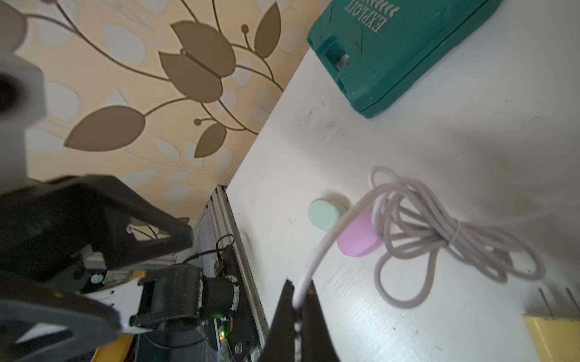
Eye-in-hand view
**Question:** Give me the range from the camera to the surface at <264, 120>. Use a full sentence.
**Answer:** The range from the camera to the surface at <264, 120> is 58 centimeters.

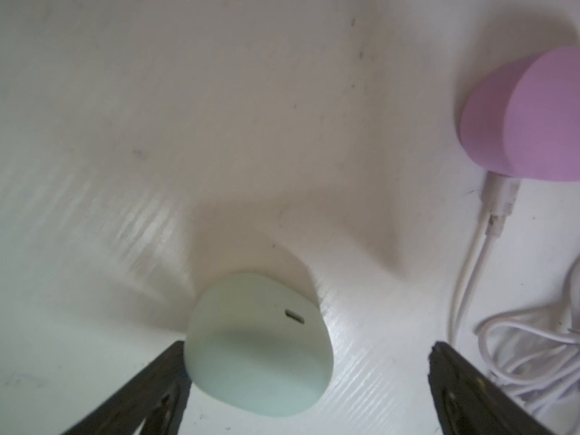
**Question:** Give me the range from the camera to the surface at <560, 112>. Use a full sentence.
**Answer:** The range from the camera to the surface at <560, 112> is 7 centimeters.

